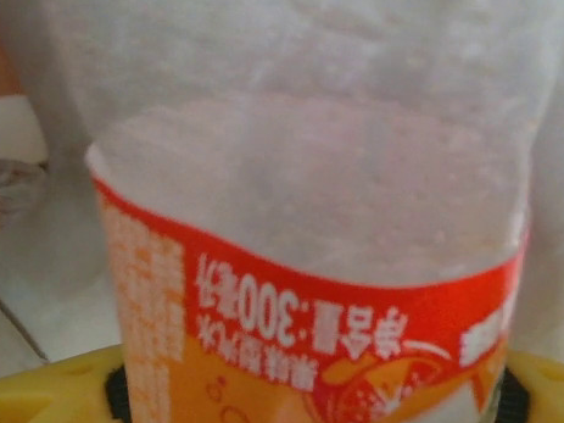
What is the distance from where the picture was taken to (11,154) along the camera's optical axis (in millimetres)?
77

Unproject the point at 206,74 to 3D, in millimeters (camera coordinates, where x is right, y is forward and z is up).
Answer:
(-15, 97, 27)

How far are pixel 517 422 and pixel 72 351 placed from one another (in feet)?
0.351

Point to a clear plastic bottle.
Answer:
(311, 266)

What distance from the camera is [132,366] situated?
7.0cm

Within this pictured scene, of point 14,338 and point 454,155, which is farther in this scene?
point 14,338

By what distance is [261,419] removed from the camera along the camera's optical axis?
0.194 feet

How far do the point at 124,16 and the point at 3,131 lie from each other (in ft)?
0.124

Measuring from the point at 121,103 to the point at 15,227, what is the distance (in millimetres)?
44

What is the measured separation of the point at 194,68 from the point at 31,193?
40 mm

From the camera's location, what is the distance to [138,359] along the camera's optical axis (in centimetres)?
6.8

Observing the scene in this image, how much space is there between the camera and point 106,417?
8.0 cm

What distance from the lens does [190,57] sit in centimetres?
9.7

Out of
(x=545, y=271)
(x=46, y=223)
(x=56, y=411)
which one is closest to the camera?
(x=56, y=411)

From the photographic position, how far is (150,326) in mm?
64

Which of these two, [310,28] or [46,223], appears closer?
[310,28]

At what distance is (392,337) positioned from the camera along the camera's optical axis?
0.183ft

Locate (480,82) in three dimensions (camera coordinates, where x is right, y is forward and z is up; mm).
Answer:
(36, 83, 23)
